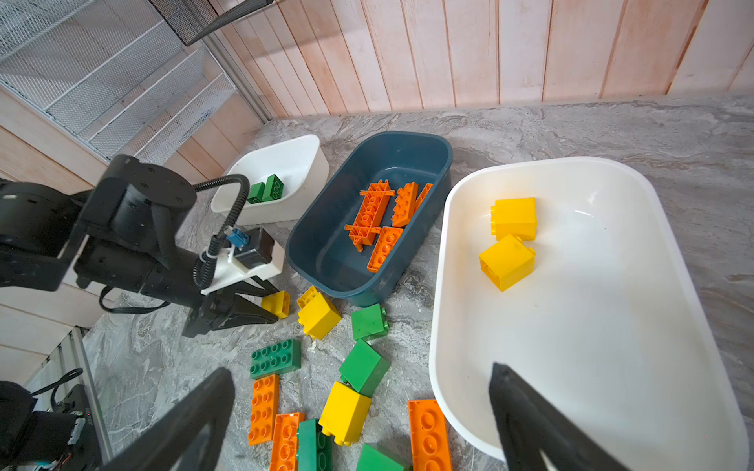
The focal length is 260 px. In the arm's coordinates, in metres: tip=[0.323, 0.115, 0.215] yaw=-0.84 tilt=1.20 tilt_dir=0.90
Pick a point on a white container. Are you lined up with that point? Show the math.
White container: at (598, 327)
Where the gripper would land, going straight down: (447, 428)
Gap right in the image ~ 0.143 m
Gap up in the image ~ 0.060 m
Image right, in the arm's axes = (cos(yaw), sin(yaw)) = (cos(-0.84), sin(-0.84)) = (0.667, -0.745)
Image up, in the arm's axes = (-sin(yaw), cos(yaw)) = (0.745, 0.667)
Move = gap right * image right + gap up * image up = 0.143 * (0.667, -0.745) + 0.060 * (0.745, 0.667) = (0.140, -0.067) m
New position = tip + move = (0.323, 0.115) + (0.140, -0.067) = (0.463, 0.048) m
Distance to move = sqrt(0.140**2 + (-0.067)**2) = 0.155 m
Lined up (within 0.02 m)? 0.155 >= 0.02, so no
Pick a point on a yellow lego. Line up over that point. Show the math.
Yellow lego: at (346, 406)
Where the gripper would land, going straight down: (447, 428)
Gap right in the image ~ -0.088 m
Gap up in the image ~ 0.019 m
Image right, in the arm's axes = (cos(yaw), sin(yaw)) = (cos(-0.84), sin(-0.84)) = (0.667, -0.745)
Image up, in the arm's axes = (-sin(yaw), cos(yaw)) = (0.745, 0.667)
Move = gap right * image right + gap up * image up = -0.088 * (0.667, -0.745) + 0.019 * (0.745, 0.667) = (-0.045, 0.078) m
New position = tip + move = (0.323, 0.115) + (-0.045, 0.078) = (0.278, 0.193) m
Distance to move = sqrt((-0.045)**2 + 0.078**2) = 0.090 m
Lined up already (within 0.02 m)? 0.090 >= 0.02, so no
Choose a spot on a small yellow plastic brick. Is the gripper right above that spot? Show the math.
Small yellow plastic brick: at (506, 260)
Where the gripper would land, going straight down: (447, 428)
Gap right in the image ~ 0.090 m
Gap up in the image ~ 0.122 m
Image right, in the arm's axes = (cos(yaw), sin(yaw)) = (cos(-0.84), sin(-0.84)) = (0.667, -0.745)
Image up, in the arm's axes = (-sin(yaw), cos(yaw)) = (0.745, 0.667)
Move = gap right * image right + gap up * image up = 0.090 * (0.667, -0.745) + 0.122 * (0.745, 0.667) = (0.151, 0.014) m
New position = tip + move = (0.323, 0.115) + (0.151, 0.014) = (0.474, 0.129) m
Distance to move = sqrt(0.151**2 + 0.014**2) = 0.152 m
Lined up (within 0.02 m)? 0.152 >= 0.02, so no
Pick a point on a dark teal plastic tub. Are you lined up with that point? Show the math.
Dark teal plastic tub: at (399, 157)
Where the gripper would land, going straight down: (447, 428)
Gap right in the image ~ 0.002 m
Gap up in the image ~ 0.335 m
Image right, in the arm's axes = (cos(yaw), sin(yaw)) = (cos(-0.84), sin(-0.84)) = (0.667, -0.745)
Image up, in the arm's axes = (-sin(yaw), cos(yaw)) = (0.745, 0.667)
Move = gap right * image right + gap up * image up = 0.002 * (0.667, -0.745) + 0.335 * (0.745, 0.667) = (0.251, 0.222) m
New position = tip + move = (0.323, 0.115) + (0.251, 0.222) = (0.574, 0.337) m
Distance to move = sqrt(0.251**2 + 0.222**2) = 0.335 m
Lined up (within 0.02 m)? 0.335 >= 0.02, so no
